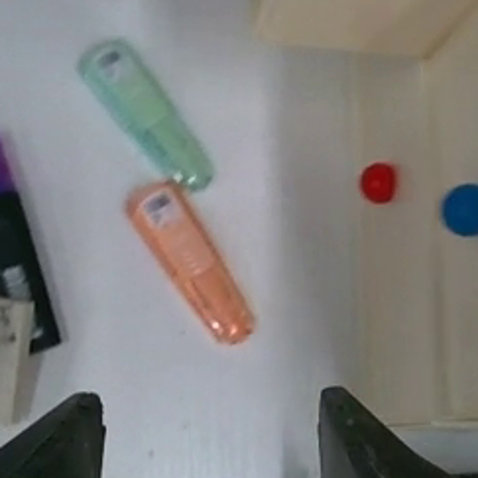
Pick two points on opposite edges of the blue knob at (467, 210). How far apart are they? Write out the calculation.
Physical size ≈ 1.9 cm
Edge pixels: (467, 183), (467, 237)
Size in the image = 237 − 183 = 54 px
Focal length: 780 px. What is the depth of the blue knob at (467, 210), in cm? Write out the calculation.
Depth = focal length × physical size ÷ size in the image = 780 × 1.9 ÷ 54 = 27.4 cm
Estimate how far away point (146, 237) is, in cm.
36.5
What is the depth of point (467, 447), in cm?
38.5
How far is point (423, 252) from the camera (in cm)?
31.9
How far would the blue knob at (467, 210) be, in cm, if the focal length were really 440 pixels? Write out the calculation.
Depth = focal length × physical size ÷ size in the image = 440 × 1.9 ÷ 54 = 15.5 cm
